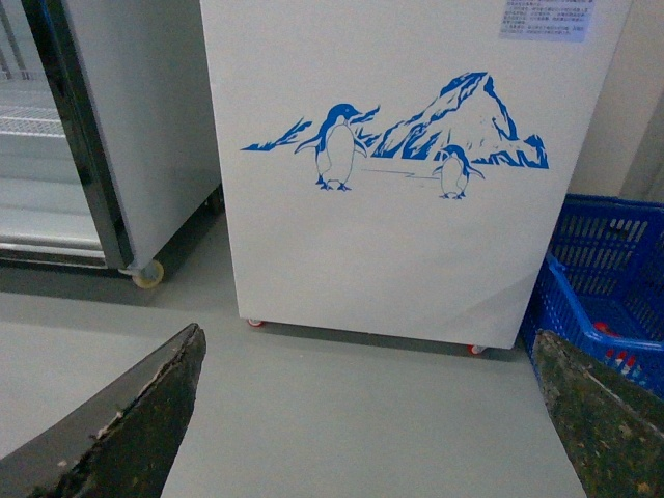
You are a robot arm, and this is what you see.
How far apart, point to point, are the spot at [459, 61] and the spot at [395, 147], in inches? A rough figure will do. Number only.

5

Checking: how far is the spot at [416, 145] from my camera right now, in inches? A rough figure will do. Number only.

22

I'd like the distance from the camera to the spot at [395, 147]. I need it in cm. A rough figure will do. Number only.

56

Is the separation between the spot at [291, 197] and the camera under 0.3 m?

No.

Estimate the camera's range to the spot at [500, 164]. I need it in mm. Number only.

548

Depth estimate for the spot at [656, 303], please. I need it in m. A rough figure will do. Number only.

0.83

